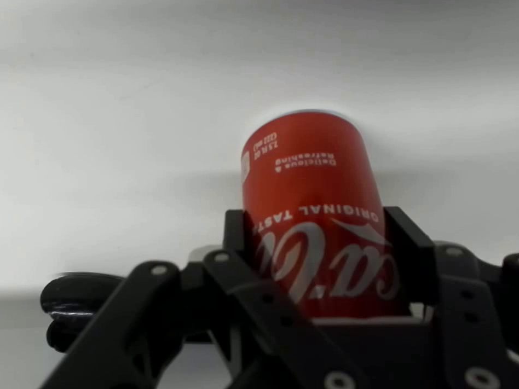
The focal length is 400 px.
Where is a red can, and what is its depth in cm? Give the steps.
Position in the image: (312, 204)
Opposite edges: (250, 238), (381, 205)
Apparent span = sqrt((381 - 250)**2 + (238 - 205)**2) = 135 px
Physical span ~ 5.1 cm
Distance = focal length * physical span / apparent span = 400 * 5.1 / 135 = 15.1 cm
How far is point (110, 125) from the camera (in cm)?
17.3
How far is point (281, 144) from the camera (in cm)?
16.2
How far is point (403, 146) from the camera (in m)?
0.185
